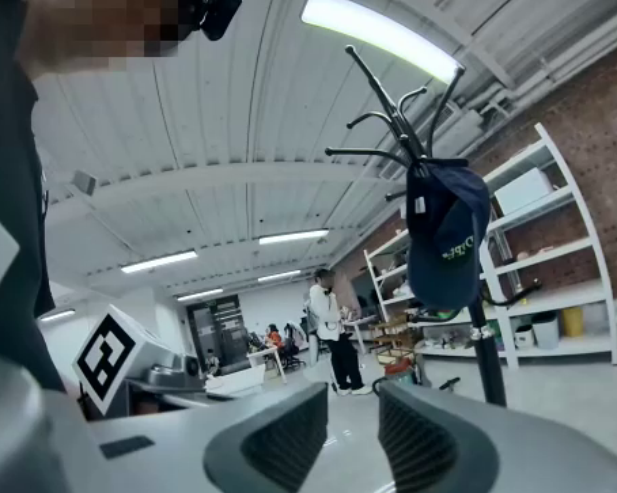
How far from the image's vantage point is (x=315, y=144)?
89.55 inches

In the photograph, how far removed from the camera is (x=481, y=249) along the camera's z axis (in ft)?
5.01

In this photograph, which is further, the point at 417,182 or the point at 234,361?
the point at 234,361

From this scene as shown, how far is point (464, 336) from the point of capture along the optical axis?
2060 mm

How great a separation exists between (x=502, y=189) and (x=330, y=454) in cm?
271.4

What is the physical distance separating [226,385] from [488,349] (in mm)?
1901

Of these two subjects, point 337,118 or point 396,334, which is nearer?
point 337,118

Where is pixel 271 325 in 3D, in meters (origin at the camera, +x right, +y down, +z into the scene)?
(-0.972, 1.908, 4.875)

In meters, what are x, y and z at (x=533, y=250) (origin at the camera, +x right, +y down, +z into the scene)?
(2.339, -0.069, 1.386)

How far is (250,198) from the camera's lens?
9.703 ft

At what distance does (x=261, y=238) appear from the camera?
11.067ft

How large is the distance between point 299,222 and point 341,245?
1.83 m

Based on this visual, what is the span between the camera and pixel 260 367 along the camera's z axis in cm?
189.5

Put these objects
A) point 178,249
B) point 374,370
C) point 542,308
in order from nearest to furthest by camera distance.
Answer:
point 542,308
point 374,370
point 178,249

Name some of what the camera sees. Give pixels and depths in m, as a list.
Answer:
- cap (447, 249): 0.332 m

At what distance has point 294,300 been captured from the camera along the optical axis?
5412 millimetres

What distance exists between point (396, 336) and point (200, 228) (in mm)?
3591

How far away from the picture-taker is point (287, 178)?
96.46 inches
